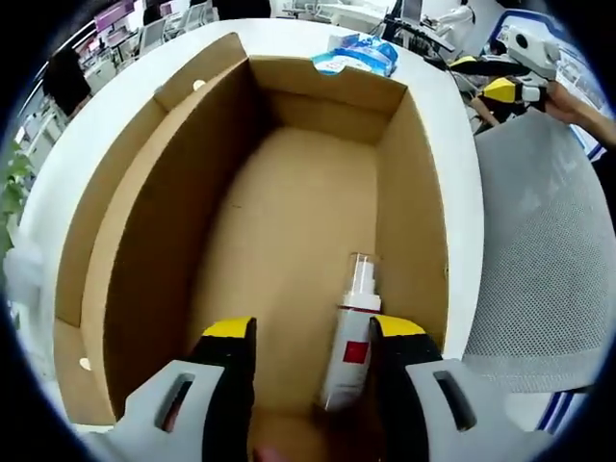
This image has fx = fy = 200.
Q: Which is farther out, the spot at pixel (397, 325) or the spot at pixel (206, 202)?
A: The spot at pixel (206, 202).
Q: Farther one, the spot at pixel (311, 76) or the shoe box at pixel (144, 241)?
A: The spot at pixel (311, 76).
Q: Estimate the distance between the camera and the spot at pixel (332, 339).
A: 5.6 in.
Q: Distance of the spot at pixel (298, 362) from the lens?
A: 5.2 in.
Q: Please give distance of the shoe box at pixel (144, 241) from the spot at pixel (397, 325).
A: 5.7 in.
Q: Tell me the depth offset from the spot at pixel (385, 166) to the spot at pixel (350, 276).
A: -1.5 in.
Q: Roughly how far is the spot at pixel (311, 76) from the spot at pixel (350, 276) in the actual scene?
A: 6.9 in.
